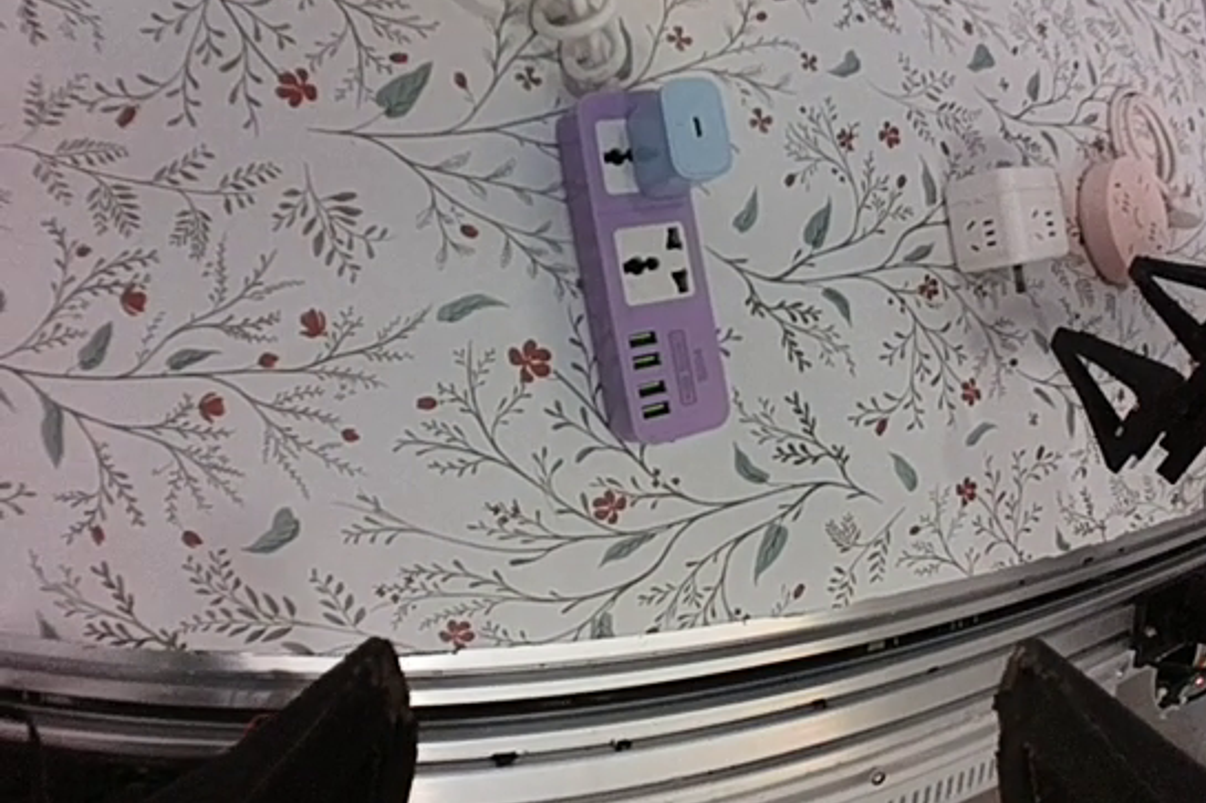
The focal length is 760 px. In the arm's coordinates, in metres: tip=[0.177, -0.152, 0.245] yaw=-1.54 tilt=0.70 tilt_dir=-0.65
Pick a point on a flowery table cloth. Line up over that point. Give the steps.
Flowery table cloth: at (302, 414)
Spot straight below the gripper: (440, 473)
Offset right in the picture ~ -0.060 m
Offset up in the picture ~ 0.025 m
Picture right, in the arm's axes = (cos(yaw), sin(yaw)) = (cos(-1.54), sin(-1.54)) = (0.031, -1.000)
Picture up, in the arm's axes = (-sin(yaw), cos(yaw)) = (1.000, 0.031)
Move = offset right * picture right + offset up * picture up = -0.060 * (0.031, -1.000) + 0.025 * (1.000, 0.031) = (0.023, 0.061) m
Target = tip + move = (0.177, -0.152) + (0.023, 0.061) = (0.200, -0.091) m
Distance to move = sqrt(0.023**2 + 0.061**2) = 0.065 m
Lined up already (within 0.02 m)? 0.065 >= 0.02, so no
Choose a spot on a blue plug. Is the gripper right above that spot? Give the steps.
Blue plug: at (680, 149)
Spot straight below the gripper: (440, 473)
Offset right in the picture ~ 0.081 m
Offset up in the picture ~ 0.133 m
Picture right, in the arm's axes = (cos(yaw), sin(yaw)) = (cos(-1.54), sin(-1.54)) = (0.031, -1.000)
Picture up, in the arm's axes = (-sin(yaw), cos(yaw)) = (1.000, 0.031)
Move = offset right * picture right + offset up * picture up = 0.081 * (0.031, -1.000) + 0.133 * (1.000, 0.031) = (0.136, -0.077) m
Target = tip + move = (0.177, -0.152) + (0.136, -0.077) = (0.313, -0.229) m
Distance to move = sqrt(0.136**2 + (-0.077)**2) = 0.156 m
Lined up (within 0.02 m)? 0.156 >= 0.02, so no
